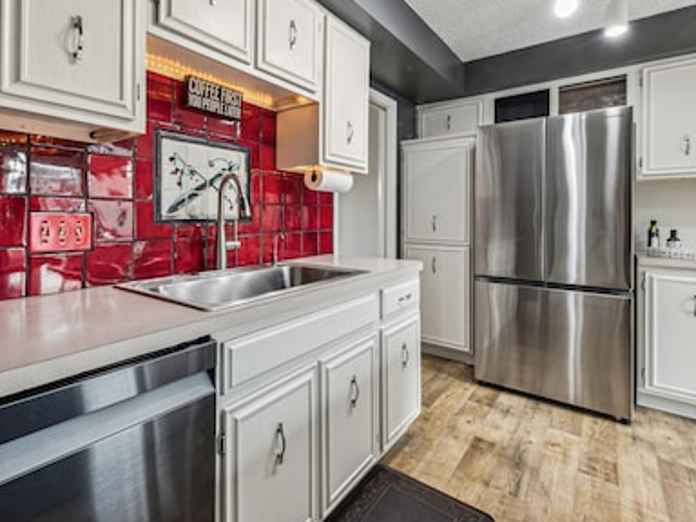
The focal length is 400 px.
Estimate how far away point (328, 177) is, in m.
2.105
